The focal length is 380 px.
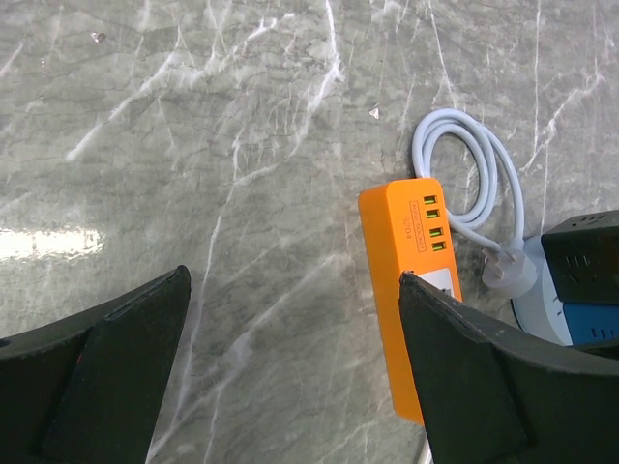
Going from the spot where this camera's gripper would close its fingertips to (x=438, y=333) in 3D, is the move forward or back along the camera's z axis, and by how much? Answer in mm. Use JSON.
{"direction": "back", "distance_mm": 45}

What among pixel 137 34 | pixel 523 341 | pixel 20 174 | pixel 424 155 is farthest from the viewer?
pixel 424 155

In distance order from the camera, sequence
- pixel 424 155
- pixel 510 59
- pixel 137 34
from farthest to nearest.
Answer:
pixel 510 59
pixel 424 155
pixel 137 34

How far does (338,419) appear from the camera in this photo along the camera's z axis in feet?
0.769

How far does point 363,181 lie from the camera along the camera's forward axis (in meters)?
0.264

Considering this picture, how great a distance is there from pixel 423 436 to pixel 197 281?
0.192m

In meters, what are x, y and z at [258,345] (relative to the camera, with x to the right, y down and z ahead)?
(-0.028, 0.063, 0.216)

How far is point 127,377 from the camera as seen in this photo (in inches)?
3.92

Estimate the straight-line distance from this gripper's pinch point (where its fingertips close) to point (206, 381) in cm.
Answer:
9.2

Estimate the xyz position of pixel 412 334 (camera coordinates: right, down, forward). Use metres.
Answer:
(0.036, 0.035, 0.130)

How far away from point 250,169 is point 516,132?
0.897 ft

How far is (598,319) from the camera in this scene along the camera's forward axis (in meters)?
0.289

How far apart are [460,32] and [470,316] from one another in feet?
1.063

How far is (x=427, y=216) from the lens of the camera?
0.246 m

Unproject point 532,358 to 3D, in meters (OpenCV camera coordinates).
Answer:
(0.041, 0.023, 0.069)

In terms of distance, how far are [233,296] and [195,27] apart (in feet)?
0.515

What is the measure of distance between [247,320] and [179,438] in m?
0.067

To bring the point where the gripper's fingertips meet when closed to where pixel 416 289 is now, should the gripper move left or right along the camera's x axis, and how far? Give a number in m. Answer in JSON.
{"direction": "right", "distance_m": 0.042}

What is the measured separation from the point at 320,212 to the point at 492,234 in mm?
171

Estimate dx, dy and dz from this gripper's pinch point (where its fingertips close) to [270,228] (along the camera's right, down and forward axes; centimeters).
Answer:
(-1.7, -2.1, 7.8)

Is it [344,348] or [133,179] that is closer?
[133,179]

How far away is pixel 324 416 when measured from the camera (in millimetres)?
230

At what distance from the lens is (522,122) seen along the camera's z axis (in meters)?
0.363

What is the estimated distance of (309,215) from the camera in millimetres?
240

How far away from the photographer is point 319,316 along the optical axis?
0.775ft

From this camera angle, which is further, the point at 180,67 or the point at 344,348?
the point at 344,348
